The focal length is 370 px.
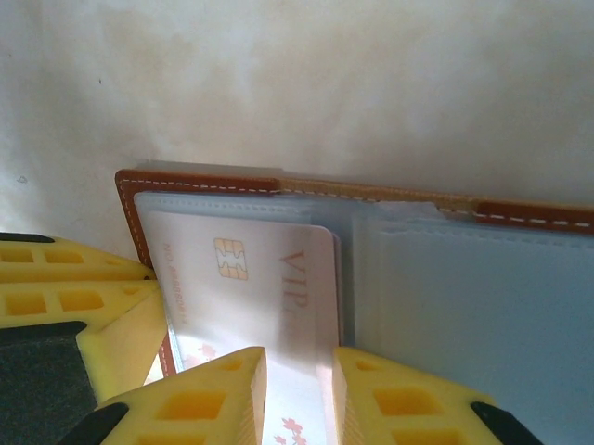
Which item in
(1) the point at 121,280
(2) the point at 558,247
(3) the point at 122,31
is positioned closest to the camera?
(2) the point at 558,247

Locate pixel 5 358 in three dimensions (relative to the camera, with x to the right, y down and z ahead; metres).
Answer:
(-0.058, 0.026, 0.072)

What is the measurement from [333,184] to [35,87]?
0.109 meters

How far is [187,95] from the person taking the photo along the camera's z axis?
92mm

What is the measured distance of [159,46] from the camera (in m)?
0.090

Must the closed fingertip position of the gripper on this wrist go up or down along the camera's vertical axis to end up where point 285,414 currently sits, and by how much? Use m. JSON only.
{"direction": "down", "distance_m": 0.022}

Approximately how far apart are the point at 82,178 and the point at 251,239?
0.250 feet

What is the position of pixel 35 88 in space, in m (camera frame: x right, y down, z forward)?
(-0.087, -0.046, 0.120)

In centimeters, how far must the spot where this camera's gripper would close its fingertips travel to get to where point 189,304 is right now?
4.0

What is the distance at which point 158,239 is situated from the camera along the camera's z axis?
108mm

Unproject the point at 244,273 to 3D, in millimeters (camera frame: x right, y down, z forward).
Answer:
(-14, 13, 96)

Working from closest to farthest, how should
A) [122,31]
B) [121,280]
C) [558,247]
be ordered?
[558,247], [122,31], [121,280]

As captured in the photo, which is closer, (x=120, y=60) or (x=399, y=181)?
(x=399, y=181)

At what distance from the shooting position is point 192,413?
0.235ft

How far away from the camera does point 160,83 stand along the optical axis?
9.5 cm

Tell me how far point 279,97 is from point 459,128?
3.8cm

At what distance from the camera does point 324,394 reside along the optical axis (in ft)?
0.325

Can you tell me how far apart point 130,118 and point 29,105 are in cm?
5.1

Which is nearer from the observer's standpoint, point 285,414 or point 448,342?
point 448,342

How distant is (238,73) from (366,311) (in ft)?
0.205

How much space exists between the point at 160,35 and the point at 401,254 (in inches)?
3.07

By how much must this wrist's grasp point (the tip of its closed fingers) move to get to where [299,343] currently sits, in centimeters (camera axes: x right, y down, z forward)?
(0.0, -0.4, 0.3)

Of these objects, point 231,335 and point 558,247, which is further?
point 231,335

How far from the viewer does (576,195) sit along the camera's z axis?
62mm

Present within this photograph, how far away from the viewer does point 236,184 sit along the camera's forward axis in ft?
0.305

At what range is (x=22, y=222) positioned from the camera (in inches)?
6.33

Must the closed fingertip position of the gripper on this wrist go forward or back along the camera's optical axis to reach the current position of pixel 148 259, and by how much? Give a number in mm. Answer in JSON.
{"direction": "forward", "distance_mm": 27}
